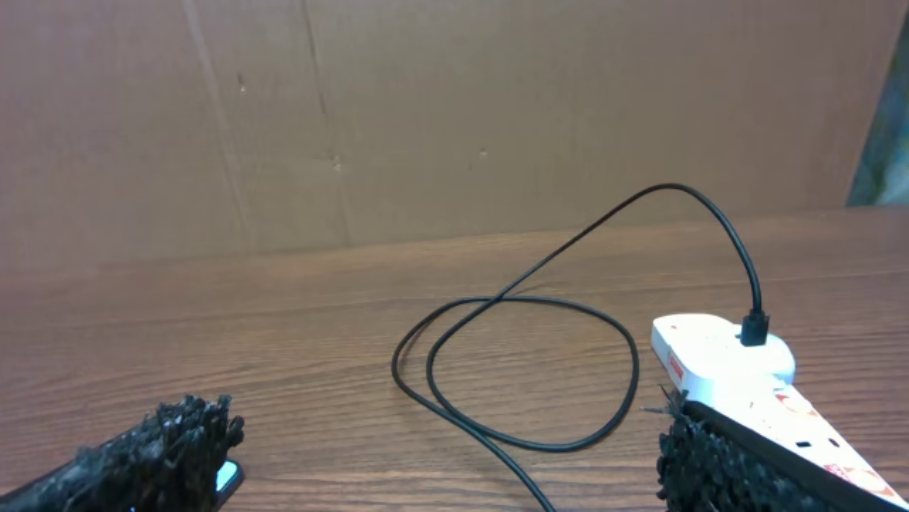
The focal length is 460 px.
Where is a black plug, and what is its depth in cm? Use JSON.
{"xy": [756, 322], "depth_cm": 28.1}
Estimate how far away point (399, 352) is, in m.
0.410
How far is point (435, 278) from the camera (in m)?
0.530
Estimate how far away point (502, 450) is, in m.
0.305
